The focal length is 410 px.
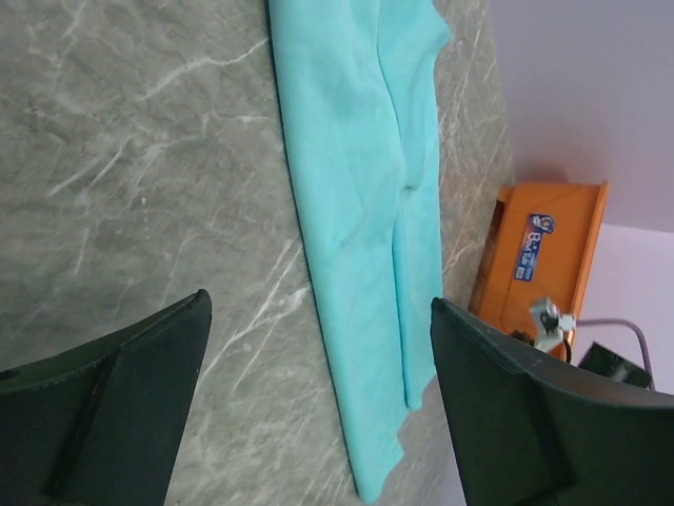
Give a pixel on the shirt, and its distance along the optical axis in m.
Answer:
(358, 211), 0.324 m

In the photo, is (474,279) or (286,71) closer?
(286,71)

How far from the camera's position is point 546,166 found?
800 mm

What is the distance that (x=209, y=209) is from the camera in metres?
0.222

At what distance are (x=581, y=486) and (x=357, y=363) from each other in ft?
1.095

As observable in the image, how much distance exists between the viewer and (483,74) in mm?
560

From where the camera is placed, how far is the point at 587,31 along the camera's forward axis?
50.7 centimetres

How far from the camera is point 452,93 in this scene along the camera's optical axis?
479mm

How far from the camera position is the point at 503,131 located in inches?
27.77

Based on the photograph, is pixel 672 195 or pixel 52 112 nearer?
pixel 52 112

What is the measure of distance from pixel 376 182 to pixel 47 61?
22.5cm

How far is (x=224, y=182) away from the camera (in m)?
0.228

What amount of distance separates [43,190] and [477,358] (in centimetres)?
16.4

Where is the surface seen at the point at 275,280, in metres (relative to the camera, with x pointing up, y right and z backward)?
(-0.017, -0.041, -0.279)

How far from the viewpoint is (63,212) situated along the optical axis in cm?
16.3

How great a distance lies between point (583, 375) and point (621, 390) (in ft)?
0.033

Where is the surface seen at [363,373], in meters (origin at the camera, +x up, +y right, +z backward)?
(-0.116, 0.028, -0.406)

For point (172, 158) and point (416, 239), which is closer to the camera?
point (172, 158)
